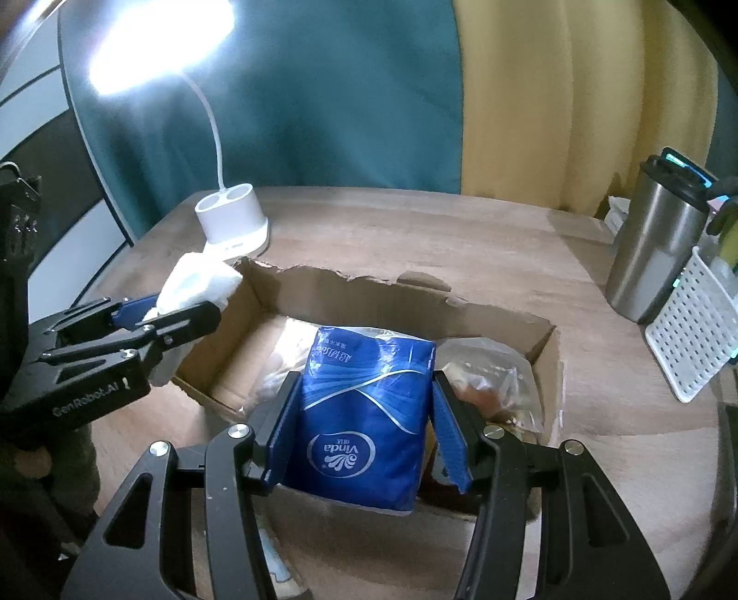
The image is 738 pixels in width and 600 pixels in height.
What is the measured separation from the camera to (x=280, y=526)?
5.73 inches

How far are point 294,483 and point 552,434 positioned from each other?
12.2 cm

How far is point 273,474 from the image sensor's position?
6.9cm

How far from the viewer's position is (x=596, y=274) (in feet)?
0.85

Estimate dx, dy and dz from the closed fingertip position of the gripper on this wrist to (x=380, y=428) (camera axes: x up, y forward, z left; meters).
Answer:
(-0.011, -0.029, -0.005)

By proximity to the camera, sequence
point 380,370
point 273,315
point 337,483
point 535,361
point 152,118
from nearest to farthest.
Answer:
1. point 337,483
2. point 380,370
3. point 535,361
4. point 273,315
5. point 152,118

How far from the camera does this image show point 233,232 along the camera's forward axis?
36.4cm

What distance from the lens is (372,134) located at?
14.72 inches

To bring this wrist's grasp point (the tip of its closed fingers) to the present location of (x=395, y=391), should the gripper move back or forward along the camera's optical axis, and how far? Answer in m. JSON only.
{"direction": "back", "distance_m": 0.021}

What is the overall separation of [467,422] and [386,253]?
26.4 centimetres

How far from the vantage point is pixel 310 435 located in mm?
99

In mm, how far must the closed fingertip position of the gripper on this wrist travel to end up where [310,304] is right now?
127

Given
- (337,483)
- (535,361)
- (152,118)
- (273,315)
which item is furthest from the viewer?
(152,118)

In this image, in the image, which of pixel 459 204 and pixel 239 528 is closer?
pixel 239 528

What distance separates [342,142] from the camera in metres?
0.40

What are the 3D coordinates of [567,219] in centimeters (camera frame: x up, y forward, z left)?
(12.8, 34.2, -31.1)

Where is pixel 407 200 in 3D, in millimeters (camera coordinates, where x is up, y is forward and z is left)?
(157, 414, -65)

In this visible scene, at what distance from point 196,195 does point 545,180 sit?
72.4cm

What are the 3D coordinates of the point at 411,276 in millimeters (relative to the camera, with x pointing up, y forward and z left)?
(18, 197, -33)

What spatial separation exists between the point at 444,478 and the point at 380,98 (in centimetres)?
42.4

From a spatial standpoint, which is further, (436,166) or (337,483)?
(436,166)

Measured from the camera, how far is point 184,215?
0.50 m

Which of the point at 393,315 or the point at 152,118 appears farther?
the point at 152,118

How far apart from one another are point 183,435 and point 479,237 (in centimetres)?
39.0

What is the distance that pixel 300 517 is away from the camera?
0.495ft

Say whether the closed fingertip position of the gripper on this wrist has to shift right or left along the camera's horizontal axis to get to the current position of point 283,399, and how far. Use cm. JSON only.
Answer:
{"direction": "left", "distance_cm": 3.0}

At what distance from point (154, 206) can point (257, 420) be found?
0.70m
